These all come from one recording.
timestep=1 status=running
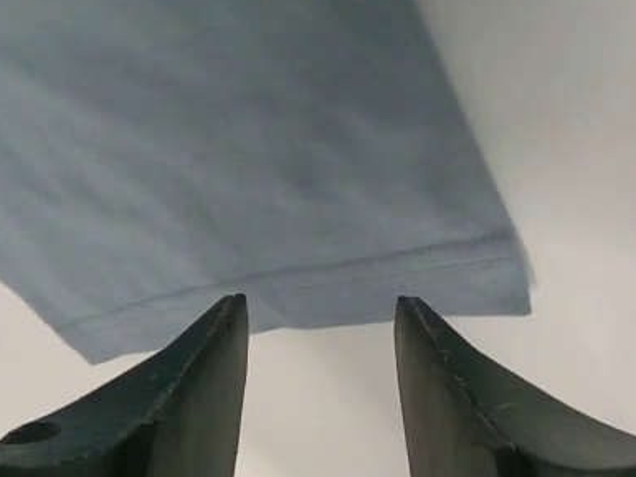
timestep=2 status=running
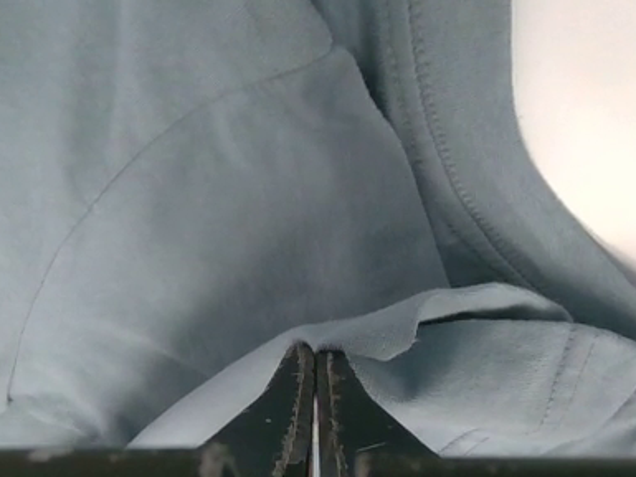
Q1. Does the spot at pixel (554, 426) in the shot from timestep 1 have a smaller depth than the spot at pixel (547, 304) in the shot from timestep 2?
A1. yes

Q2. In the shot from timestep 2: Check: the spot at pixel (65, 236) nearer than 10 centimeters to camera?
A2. no

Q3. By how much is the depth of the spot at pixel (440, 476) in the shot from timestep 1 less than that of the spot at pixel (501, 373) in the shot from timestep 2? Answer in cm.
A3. 7.4 centimeters

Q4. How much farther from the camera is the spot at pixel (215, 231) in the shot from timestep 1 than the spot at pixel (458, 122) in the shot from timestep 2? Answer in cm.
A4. 5.8 centimeters

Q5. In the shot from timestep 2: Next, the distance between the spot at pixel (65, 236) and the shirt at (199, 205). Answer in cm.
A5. approximately 4.6 centimeters

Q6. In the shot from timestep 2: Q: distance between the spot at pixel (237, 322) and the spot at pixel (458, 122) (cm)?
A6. approximately 8.8 centimeters

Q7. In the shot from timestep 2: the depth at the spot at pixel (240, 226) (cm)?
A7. approximately 17.5 centimeters

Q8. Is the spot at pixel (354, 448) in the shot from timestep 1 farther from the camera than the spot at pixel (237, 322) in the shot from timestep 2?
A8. yes

